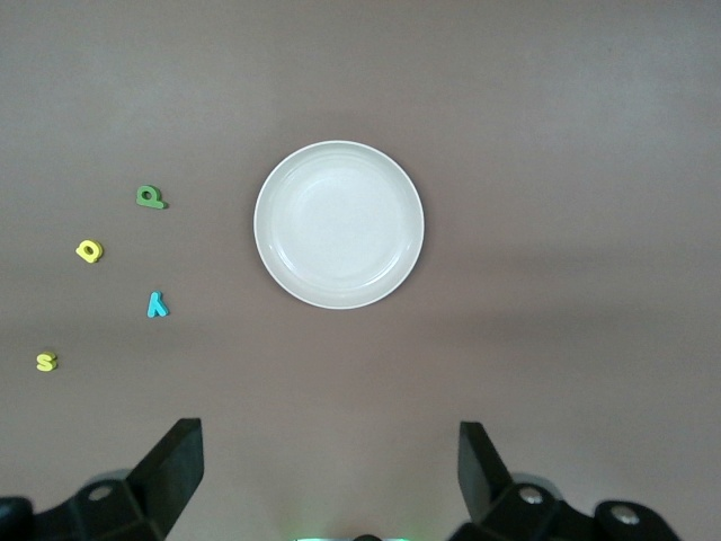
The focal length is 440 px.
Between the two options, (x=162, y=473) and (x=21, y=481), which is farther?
(x=21, y=481)

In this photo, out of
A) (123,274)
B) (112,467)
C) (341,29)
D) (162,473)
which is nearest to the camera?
(162,473)

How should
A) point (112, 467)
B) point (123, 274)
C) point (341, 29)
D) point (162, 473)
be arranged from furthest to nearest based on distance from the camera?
point (112, 467)
point (123, 274)
point (341, 29)
point (162, 473)

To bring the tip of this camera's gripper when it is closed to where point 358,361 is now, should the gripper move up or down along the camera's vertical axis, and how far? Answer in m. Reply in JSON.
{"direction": "down", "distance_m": 0.058}

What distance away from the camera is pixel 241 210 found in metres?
0.528

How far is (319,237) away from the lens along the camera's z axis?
0.532 m

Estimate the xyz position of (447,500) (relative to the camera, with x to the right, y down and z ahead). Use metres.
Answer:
(0.124, 0.335, 0.635)

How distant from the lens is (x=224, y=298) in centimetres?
55.6

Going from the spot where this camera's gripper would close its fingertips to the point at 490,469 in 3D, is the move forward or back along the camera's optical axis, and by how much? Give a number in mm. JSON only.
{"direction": "back", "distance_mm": 47}

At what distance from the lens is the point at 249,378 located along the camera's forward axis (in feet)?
1.920

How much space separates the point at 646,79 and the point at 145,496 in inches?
23.82

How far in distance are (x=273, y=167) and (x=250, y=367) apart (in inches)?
10.39

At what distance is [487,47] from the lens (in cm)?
48.4

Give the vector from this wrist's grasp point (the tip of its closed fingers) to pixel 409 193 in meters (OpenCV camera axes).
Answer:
(0.064, -0.151, 0.342)

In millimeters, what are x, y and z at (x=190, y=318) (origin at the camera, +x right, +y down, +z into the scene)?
(-223, 60, 563)

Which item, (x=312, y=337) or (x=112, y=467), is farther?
(x=112, y=467)

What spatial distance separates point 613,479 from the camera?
62.6cm

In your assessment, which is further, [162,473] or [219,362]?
[219,362]

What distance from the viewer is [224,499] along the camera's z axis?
63.5 cm

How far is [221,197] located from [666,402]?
65.1cm

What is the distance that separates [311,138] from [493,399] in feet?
1.365

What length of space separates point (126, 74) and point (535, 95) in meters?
0.466

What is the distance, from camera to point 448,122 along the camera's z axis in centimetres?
50.4

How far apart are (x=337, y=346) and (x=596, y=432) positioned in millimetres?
384

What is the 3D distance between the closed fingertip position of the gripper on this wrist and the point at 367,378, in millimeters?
429

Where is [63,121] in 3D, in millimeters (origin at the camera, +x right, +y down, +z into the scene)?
(-349, -176, 502)

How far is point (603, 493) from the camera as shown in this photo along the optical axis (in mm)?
631
